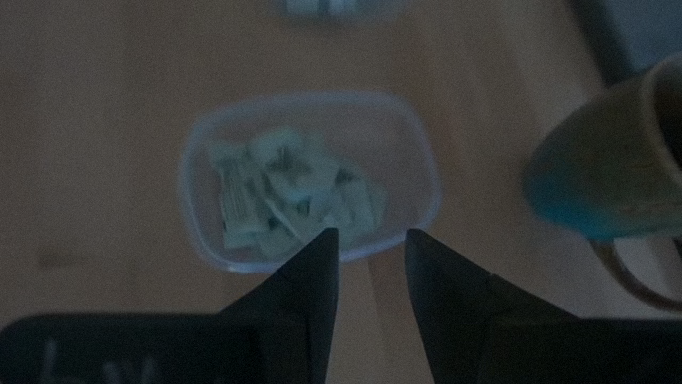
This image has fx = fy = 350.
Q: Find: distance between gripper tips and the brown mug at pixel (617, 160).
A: I estimate 170 millimeters.
